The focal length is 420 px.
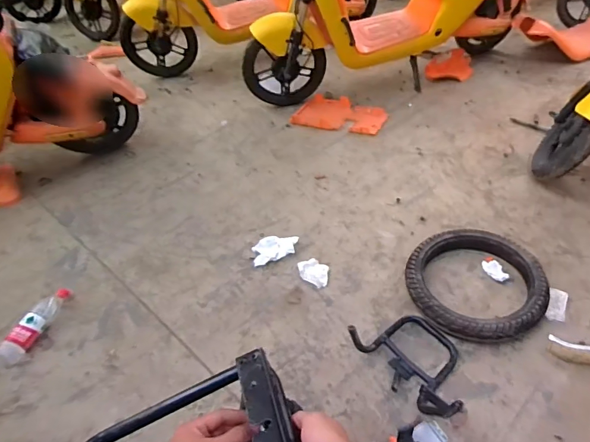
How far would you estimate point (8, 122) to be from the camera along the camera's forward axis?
1404mm

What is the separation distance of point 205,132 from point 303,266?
2.715 feet

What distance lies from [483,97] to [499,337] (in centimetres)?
124.7

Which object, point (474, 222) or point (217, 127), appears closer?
point (474, 222)

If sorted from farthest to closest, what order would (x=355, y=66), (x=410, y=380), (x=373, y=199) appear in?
(x=355, y=66), (x=373, y=199), (x=410, y=380)

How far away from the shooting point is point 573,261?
107.8 cm

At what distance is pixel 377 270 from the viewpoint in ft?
3.841

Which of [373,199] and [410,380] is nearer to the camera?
[410,380]

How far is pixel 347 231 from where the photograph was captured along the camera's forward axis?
1338mm

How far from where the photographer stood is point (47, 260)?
1.333m

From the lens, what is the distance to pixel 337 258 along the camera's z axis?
1232 millimetres

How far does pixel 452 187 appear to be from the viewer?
1.395 meters

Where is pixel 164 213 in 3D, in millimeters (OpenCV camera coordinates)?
(-406, -23, 1382)

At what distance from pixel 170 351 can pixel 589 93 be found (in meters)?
1.357

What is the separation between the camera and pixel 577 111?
1169mm

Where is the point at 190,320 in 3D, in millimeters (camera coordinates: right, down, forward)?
(-265, 256, 1118)

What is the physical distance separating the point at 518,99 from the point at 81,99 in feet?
5.618

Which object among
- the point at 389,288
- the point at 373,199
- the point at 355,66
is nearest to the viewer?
the point at 389,288

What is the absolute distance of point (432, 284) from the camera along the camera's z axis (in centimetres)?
110.8

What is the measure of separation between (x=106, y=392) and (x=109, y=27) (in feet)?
7.235

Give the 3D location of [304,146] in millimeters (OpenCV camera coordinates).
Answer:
(45, -303, 1686)

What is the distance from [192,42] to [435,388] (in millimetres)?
1872

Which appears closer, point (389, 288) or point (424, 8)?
point (389, 288)
